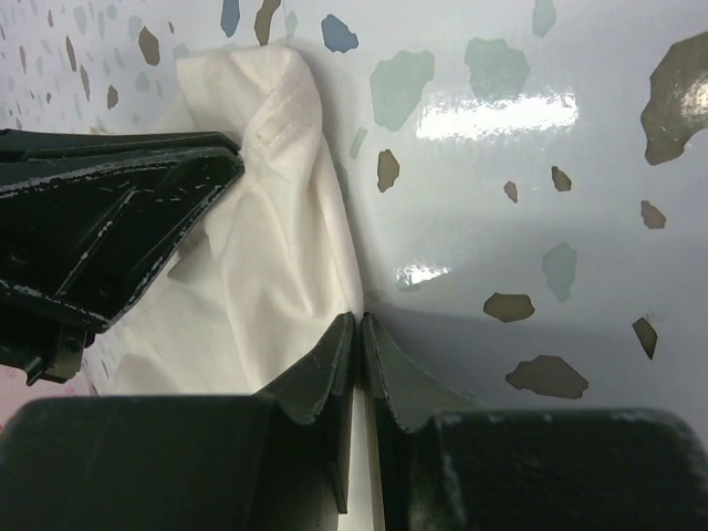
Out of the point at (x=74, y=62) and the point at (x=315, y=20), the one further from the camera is the point at (x=74, y=62).
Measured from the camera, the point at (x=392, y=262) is 137 millimeters away.
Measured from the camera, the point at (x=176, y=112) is 194 millimeters away.
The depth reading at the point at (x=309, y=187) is 143 millimeters.
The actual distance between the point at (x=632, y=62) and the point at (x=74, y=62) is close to 314 millimeters.
